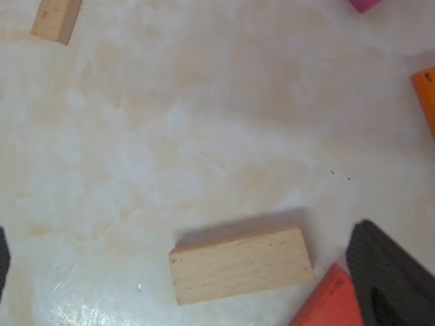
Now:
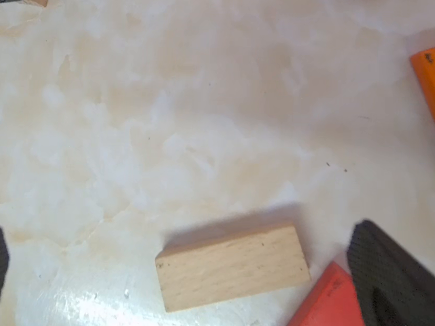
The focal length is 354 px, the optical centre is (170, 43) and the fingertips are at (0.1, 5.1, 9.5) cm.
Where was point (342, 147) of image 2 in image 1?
[347, 157]
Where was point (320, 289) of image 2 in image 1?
[323, 288]
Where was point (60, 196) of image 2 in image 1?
[79, 193]
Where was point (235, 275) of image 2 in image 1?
[243, 272]
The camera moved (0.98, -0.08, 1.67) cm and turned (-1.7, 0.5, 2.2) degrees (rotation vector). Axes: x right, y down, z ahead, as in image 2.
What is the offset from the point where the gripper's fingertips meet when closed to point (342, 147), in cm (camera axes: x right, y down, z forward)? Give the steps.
Same point in image 1: (347, 157)
Lens distortion: small
Corrected for the turn = (347, 157) rotated by (1.7, -0.5, -2.2) degrees = (346, 138)
Disparity in y = 138 - 147 = -9 px, too small to triangulate
Depth ≈ 18.8 cm
Right of the camera ≈ 9.2 cm
Down from the camera ≈ 5.2 cm
Offset = (right, down, depth) - fingertips = (9.2, 5.2, 18.8) - (0.1, 5.1, 9.5) = (9.1, 0.1, 9.3) cm
Between the fingers? no
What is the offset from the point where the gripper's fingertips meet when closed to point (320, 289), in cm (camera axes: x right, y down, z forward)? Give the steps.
Same point in image 1: (323, 288)
Lens distortion: small
Corrected for the turn = (323, 288) rotated by (1.7, -0.5, -2.2) degrees = (325, 266)
Disparity in y = 266 - 289 = -23 px
Pixels from centre = 266 - 43 = 223 px
Depth = (focal length × move down - pixels from centre × move ahead) / disparity = (354 × (-0.08) - 223 × 1.67) / (-23) = (-28.32 - 372.41) / (-23) = -400.73 / (-23) = 17.4 cm
Right of the camera ≈ 7.4 cm
Down from the camera ≈ 11.3 cm
Offset = (right, down, depth) - fingertips = (7.4, 11.3, 17.4) - (0.1, 5.1, 9.5) = (7.3, 6.2, 7.9) cm
Between the fingers? no
